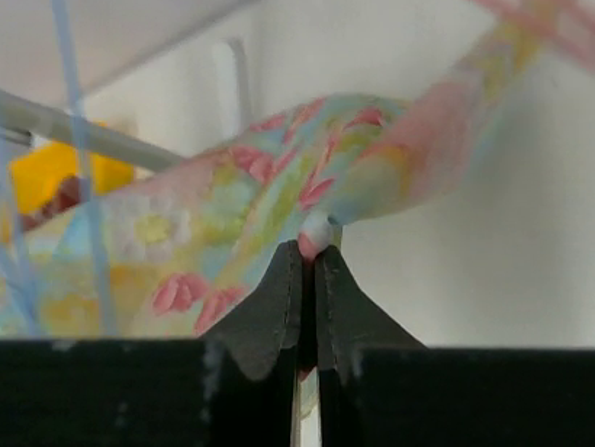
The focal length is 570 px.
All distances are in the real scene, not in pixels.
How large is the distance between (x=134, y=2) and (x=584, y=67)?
52.2 cm

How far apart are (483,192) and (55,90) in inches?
28.36

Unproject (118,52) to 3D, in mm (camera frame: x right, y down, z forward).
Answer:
(-259, -247, 794)

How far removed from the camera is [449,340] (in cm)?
46.6

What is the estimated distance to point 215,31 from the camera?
0.696m

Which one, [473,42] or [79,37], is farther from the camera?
[79,37]

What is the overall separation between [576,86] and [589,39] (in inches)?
1.54

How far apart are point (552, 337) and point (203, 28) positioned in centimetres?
54.7

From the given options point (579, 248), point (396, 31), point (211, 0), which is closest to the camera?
point (579, 248)

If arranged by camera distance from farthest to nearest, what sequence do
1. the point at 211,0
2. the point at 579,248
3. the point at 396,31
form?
the point at 211,0, the point at 396,31, the point at 579,248

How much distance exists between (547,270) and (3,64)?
772 millimetres

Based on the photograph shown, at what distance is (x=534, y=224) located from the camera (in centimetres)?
43.9

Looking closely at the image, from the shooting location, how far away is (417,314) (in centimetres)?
48.4

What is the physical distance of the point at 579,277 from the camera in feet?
1.362

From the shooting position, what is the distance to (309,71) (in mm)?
594

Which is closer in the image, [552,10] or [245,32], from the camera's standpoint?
[552,10]

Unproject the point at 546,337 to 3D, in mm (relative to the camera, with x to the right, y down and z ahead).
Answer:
(187, 85, 422)

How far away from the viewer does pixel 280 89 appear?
616mm

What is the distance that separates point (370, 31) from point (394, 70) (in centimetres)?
5.5

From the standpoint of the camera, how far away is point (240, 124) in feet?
2.052

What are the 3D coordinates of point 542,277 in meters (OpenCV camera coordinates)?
(0.188, 0.041, 0.430)

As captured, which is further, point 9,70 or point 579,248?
point 9,70

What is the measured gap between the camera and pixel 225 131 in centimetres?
65.1
